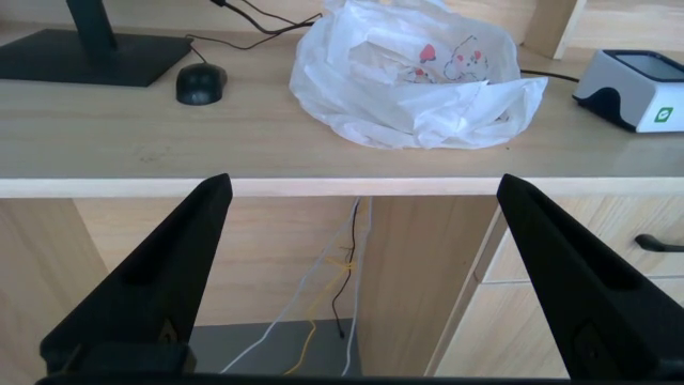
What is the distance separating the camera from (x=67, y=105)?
382 millimetres

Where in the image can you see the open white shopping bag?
(412, 70)

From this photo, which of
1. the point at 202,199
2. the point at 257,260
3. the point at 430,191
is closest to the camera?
the point at 202,199

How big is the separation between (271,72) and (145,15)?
33.6cm

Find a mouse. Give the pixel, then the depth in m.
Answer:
[200,82], 0.398 m

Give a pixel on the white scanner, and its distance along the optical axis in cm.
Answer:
(641, 91), 39.1 cm

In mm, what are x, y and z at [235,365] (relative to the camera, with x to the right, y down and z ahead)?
(-318, 504, 1084)

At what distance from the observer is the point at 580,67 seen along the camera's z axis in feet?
2.042

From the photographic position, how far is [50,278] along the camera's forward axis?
784 mm

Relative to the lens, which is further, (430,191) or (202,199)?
(430,191)

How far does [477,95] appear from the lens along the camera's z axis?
0.796 ft

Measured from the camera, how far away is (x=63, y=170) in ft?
0.931

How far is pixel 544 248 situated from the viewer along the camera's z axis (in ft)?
0.334

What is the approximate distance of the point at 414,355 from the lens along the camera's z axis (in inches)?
24.38

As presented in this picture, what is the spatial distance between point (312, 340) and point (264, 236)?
0.412m

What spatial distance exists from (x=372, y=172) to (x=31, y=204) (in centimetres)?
78.1

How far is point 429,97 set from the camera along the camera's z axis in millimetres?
242

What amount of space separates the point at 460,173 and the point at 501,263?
0.478 feet

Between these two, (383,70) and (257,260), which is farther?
(257,260)

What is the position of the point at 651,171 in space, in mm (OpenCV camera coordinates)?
(303, -30, 335)
